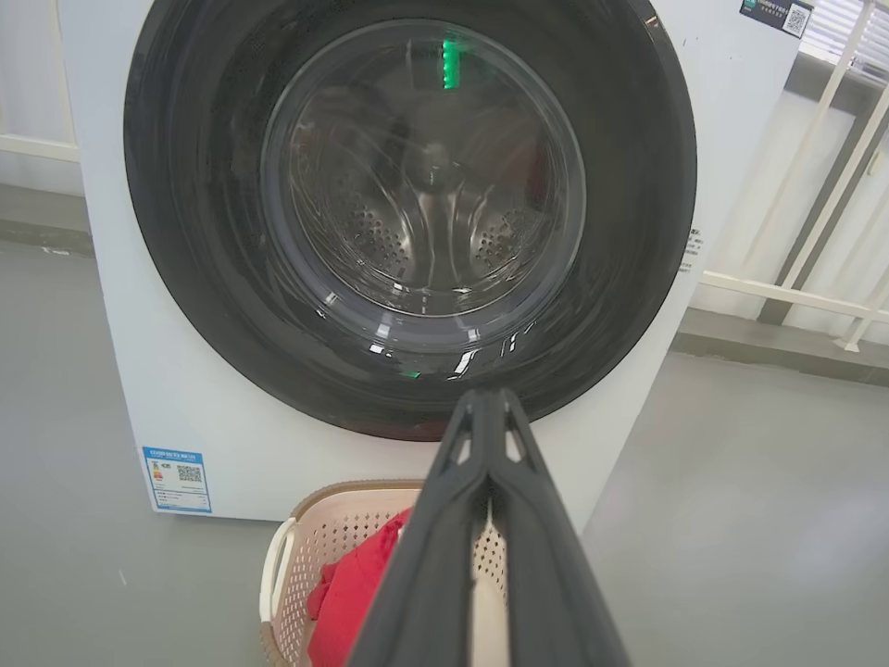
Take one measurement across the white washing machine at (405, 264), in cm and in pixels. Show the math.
Physical span ≈ 60.5 cm
Endpoints: (98, 264), (702, 264)
Span in the image = 702 - 98 = 604 px
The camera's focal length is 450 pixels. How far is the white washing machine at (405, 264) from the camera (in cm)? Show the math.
Depth = focal length * physical span / span in the image = 450 * 60.5 / 604 = 45.1 cm
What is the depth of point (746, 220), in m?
1.538
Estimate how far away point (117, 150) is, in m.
0.367
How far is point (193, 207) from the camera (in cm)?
37.7
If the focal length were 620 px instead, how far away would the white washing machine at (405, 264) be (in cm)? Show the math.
Depth = focal length * physical span / span in the image = 620 * 60.5 / 604 = 62.1 cm
